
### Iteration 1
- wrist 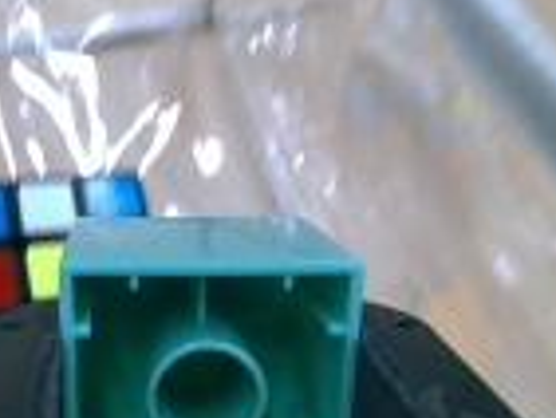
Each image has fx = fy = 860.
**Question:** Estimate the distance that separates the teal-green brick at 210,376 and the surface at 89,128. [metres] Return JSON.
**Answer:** {"estimate_m": 0.228}


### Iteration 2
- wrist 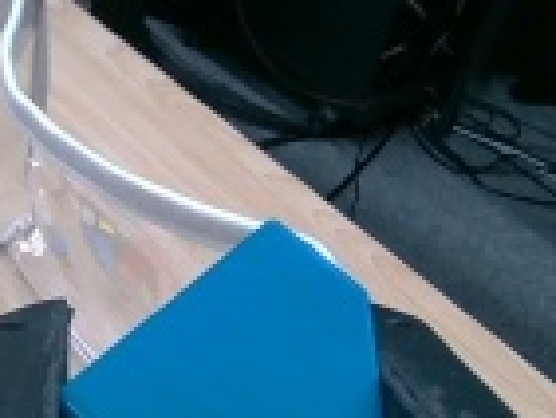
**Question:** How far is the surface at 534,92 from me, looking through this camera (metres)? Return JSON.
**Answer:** {"estimate_m": 2.266}

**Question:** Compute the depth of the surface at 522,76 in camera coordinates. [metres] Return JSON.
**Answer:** {"estimate_m": 2.261}

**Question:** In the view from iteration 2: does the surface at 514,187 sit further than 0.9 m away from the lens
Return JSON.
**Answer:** {"estimate": true}

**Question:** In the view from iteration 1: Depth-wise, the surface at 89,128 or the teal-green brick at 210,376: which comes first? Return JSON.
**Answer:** {"estimate": "teal-green brick at 210,376"}


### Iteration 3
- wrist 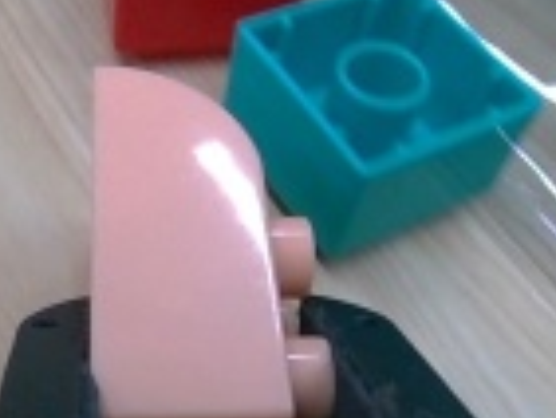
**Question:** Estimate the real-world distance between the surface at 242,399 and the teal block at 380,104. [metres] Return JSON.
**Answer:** {"estimate_m": 0.060}

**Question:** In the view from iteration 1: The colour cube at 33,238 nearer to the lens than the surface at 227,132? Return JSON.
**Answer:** {"estimate": true}

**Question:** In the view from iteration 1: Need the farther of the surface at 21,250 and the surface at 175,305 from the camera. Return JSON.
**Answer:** {"estimate": "surface at 21,250"}

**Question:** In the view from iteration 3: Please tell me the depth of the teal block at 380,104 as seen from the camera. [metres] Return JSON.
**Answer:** {"estimate_m": 0.123}

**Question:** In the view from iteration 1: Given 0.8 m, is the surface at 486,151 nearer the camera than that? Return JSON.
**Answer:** {"estimate": true}

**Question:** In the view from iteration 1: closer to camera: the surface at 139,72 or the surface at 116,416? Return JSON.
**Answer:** {"estimate": "surface at 116,416"}

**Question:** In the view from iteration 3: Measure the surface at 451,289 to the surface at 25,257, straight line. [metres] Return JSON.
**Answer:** {"estimate_m": 0.063}

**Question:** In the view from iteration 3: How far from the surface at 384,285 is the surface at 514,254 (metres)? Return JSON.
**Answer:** {"estimate_m": 0.022}

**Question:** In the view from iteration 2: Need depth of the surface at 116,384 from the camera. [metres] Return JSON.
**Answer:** {"estimate_m": 0.084}

